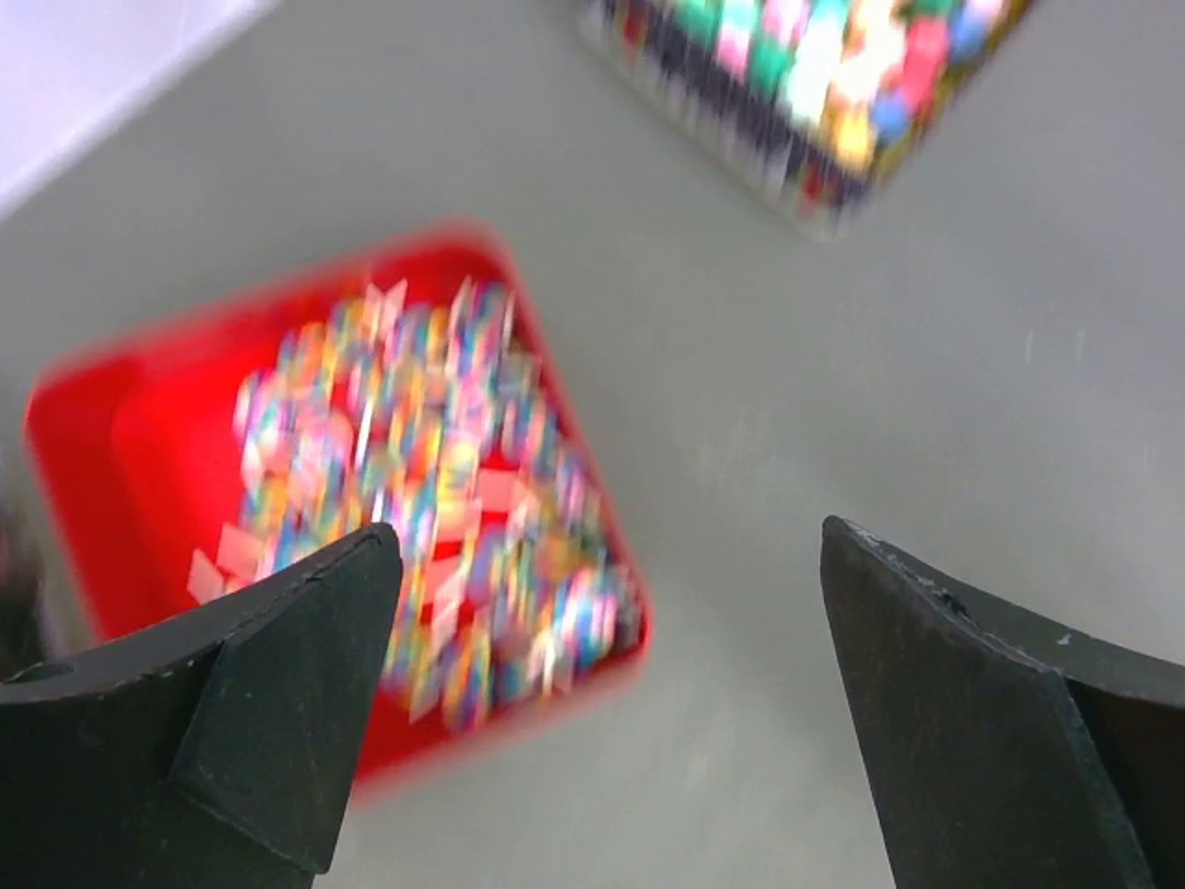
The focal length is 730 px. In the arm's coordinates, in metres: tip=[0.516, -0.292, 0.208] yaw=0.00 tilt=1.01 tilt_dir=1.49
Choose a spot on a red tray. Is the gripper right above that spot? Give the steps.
Red tray: at (134, 443)
Where the gripper would land: (568, 543)
Error right in the picture ≈ -0.187 m
Error up in the picture ≈ 0.043 m
Picture right, in the arm's axes = (cos(yaw), sin(yaw)) = (cos(0.00), sin(0.00)) = (1.000, 0.000)
Picture up, in the arm's axes = (-sin(yaw), cos(yaw)) = (0.000, 1.000)
Move = error right × picture right + error up × picture up = -0.187 × (1.000, 0.000) + 0.043 × (0.000, 1.000) = (-0.187, 0.043) m
Goal = tip + move = (0.516, -0.292) + (-0.187, 0.043) = (0.329, -0.249) m
Distance to move = √((-0.187)² + 0.043²) = 0.192 m
Lined up (within 0.02 m)? 0.192 ≥ 0.02, so no
